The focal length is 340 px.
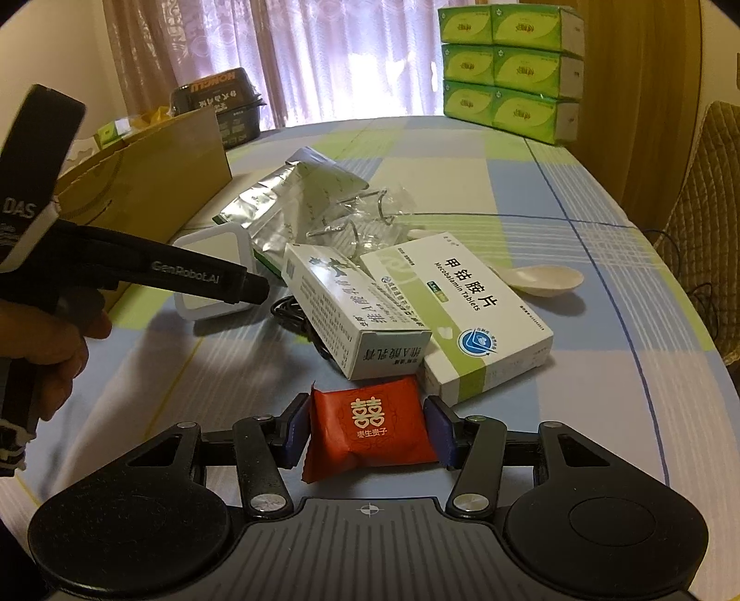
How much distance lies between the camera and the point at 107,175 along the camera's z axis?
248mm

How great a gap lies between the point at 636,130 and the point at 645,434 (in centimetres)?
80.6

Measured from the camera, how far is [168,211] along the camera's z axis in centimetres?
35.4

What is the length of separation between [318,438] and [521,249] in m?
0.230

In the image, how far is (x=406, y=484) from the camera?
13.6 centimetres

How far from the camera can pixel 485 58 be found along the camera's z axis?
1.508 feet

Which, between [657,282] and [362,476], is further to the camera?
[657,282]

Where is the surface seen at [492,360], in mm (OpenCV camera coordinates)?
(60, 20, 159)

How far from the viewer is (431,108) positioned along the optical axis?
4.375 feet

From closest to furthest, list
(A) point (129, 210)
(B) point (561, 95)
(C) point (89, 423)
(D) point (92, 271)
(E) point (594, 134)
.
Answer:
1. (D) point (92, 271)
2. (C) point (89, 423)
3. (A) point (129, 210)
4. (B) point (561, 95)
5. (E) point (594, 134)

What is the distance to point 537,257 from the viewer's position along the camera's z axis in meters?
0.258

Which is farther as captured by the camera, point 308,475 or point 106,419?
point 106,419

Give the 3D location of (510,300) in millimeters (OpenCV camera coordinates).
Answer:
(81, -10, 187)

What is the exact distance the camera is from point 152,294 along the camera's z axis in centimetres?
28.7

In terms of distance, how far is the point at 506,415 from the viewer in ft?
0.532

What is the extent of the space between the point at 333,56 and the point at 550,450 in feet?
5.458

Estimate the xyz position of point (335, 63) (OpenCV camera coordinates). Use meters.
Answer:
(-0.151, -1.144, 1.229)

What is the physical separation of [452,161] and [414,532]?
466mm

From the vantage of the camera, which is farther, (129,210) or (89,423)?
(129,210)

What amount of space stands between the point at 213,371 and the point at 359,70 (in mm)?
1546

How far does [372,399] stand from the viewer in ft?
0.445

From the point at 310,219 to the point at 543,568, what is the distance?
29.0 centimetres

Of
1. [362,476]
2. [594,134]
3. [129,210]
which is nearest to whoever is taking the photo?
[362,476]
